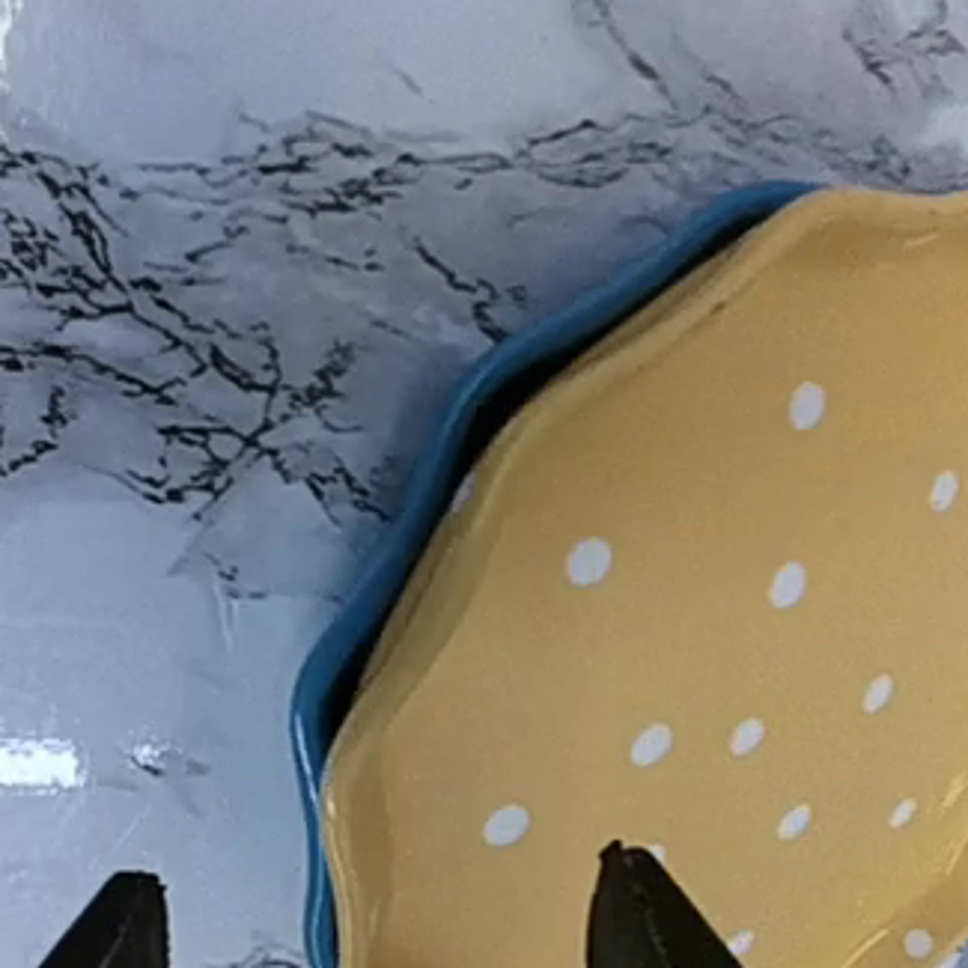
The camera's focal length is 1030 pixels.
How far must you still advance to be level with the yellow plate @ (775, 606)? Answer in centimetres.
Answer: 6.9 centimetres
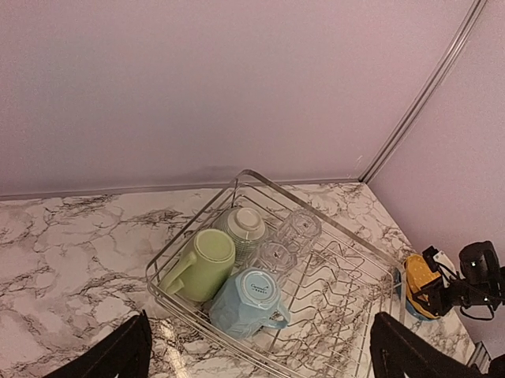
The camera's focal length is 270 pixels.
How far must you still advance to be level with the light blue mug? Answer in centimetres.
Answer: 15.5 centimetres
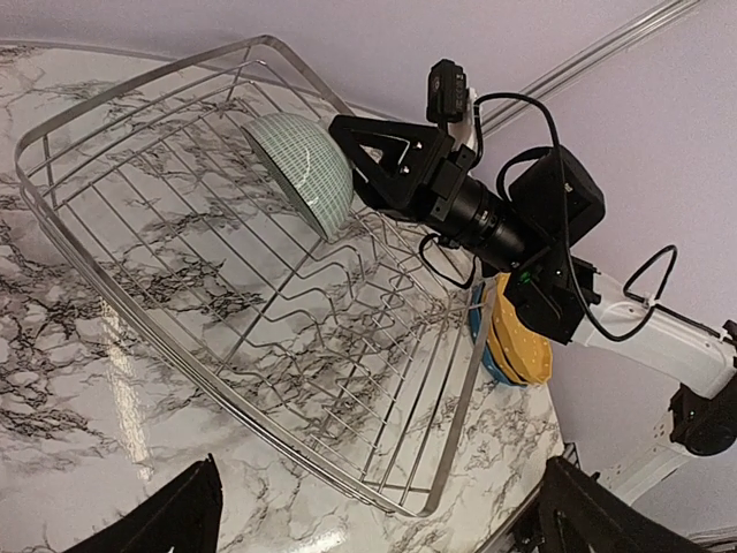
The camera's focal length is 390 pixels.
How far must you still advance to be level with the pale green bowl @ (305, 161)? Answer in centimetres.
Answer: 19.1 centimetres
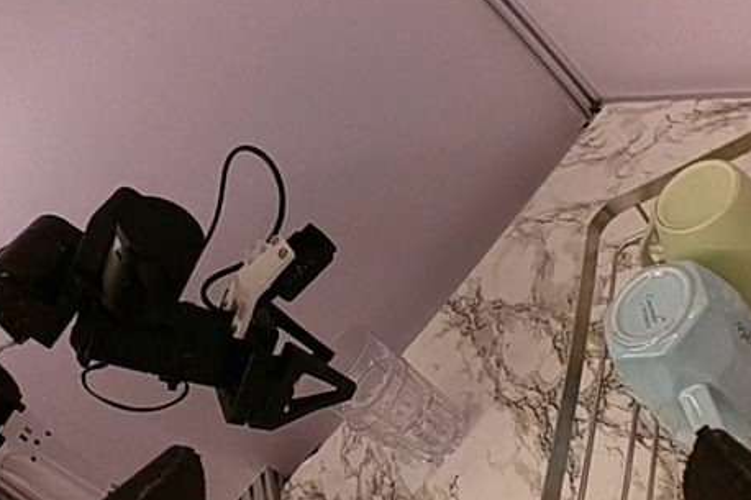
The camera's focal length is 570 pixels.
How far must you still advance to be level with the light blue mug? Answer in centimetres.
Answer: 11.8 centimetres
